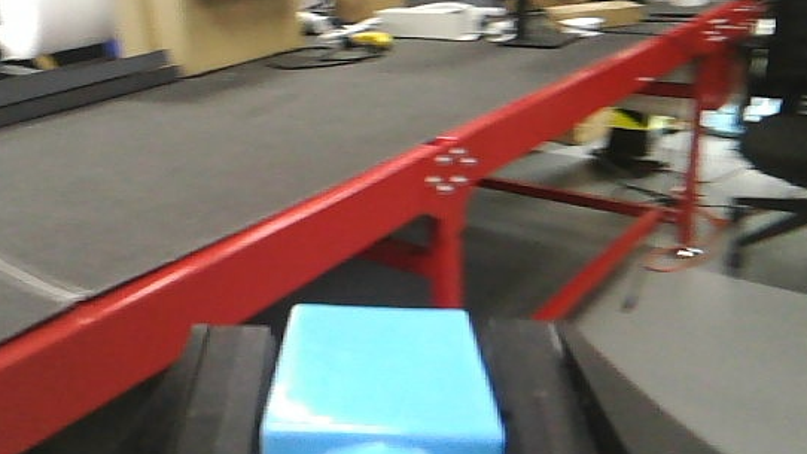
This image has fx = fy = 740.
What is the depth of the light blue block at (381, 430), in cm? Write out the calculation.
Physical size ~ 3.0 cm
Edges: (261, 430), (504, 430)
Size in the image = 504 - 261 = 243 px
Depth = focal length * physical size / size in the image = 740 * 3.0 / 243 = 9.1 cm
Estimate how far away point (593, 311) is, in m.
2.034
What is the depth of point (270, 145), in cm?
124.7
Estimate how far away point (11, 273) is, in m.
0.862
